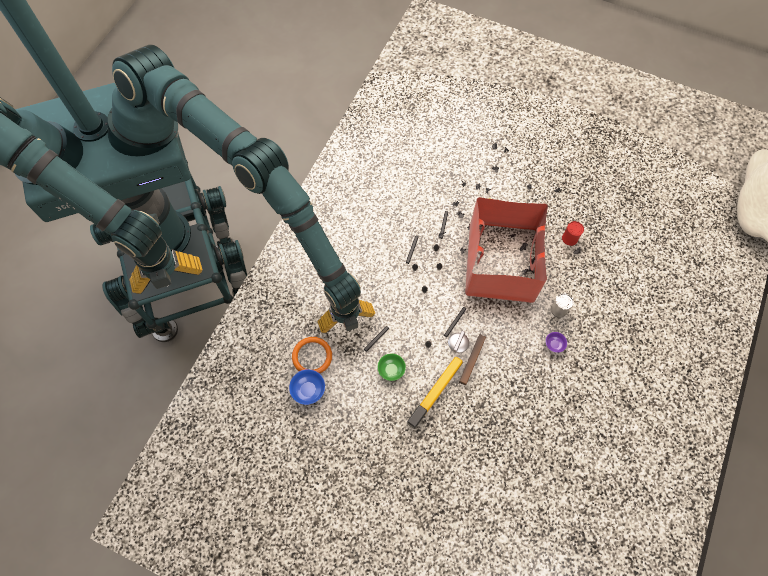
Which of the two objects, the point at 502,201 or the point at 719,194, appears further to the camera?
the point at 719,194

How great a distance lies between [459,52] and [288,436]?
4.362 feet

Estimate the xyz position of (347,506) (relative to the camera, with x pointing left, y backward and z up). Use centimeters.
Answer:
(8.6, -152.5, -51.7)

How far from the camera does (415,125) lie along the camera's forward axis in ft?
6.481

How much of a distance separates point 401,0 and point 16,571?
114.82 inches

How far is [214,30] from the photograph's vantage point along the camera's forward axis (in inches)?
123.01

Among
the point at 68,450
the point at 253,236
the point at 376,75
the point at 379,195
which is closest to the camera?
the point at 379,195

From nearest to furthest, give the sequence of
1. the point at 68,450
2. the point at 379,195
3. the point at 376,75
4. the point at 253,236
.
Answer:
the point at 379,195, the point at 376,75, the point at 68,450, the point at 253,236

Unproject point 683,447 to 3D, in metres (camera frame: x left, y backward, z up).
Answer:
(-0.736, -1.584, -0.392)

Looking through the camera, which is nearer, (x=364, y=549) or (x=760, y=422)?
(x=364, y=549)

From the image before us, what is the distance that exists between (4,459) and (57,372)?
1.127ft

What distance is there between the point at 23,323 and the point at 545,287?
78.54 inches

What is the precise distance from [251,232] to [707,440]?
6.015 feet

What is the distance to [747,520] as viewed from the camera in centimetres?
222.4

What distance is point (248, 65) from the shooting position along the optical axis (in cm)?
303.7

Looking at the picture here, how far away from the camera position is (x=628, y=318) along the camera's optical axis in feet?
5.647

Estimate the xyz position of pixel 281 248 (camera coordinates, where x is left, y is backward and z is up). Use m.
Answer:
(0.287, -1.802, 0.110)

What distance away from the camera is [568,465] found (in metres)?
1.565

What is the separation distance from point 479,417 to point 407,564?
0.385m

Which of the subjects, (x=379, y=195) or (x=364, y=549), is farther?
(x=379, y=195)

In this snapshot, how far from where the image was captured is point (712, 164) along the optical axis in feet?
6.306

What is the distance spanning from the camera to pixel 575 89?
203.5cm

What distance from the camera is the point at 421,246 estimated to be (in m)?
1.806
